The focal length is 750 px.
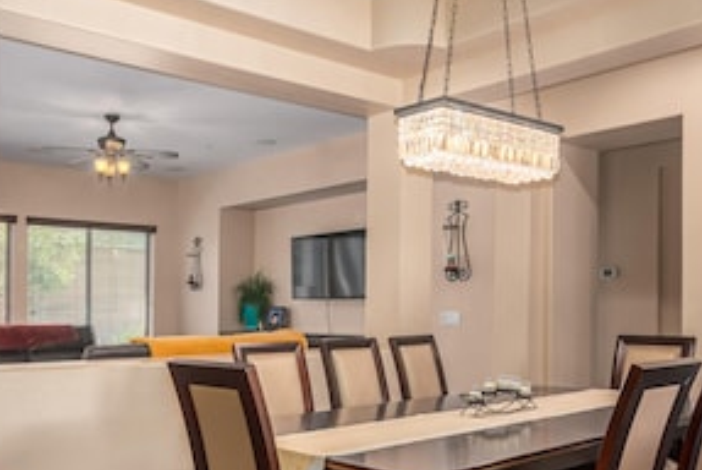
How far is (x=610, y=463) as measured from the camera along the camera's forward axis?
78.0 inches

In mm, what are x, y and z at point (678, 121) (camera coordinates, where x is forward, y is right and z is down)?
(5425, 2177, -739)

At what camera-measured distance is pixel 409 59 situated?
503 cm

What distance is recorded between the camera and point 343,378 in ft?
11.6

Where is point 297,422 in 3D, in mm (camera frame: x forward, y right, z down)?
(2823, -211, 720)

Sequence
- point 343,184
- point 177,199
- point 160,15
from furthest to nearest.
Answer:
point 177,199, point 343,184, point 160,15

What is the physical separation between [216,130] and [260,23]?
11.4ft

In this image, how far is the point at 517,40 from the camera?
493 cm

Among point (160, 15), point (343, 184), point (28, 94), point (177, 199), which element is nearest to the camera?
point (160, 15)

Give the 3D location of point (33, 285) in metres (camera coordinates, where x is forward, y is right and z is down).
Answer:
(8.89, -3.92, 0.62)

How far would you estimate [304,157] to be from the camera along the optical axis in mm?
8525

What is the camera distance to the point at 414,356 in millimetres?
3966

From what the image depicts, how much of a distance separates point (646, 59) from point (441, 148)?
246 centimetres

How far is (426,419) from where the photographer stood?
2.91m

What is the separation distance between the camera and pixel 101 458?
3521 millimetres

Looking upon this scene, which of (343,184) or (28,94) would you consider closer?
(28,94)

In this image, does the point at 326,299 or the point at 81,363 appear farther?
the point at 326,299

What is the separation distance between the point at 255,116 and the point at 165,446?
3964 millimetres

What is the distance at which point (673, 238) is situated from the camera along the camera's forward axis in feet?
21.0

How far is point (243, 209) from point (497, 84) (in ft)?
16.9

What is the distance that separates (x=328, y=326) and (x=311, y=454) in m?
6.58

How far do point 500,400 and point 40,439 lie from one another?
2095mm
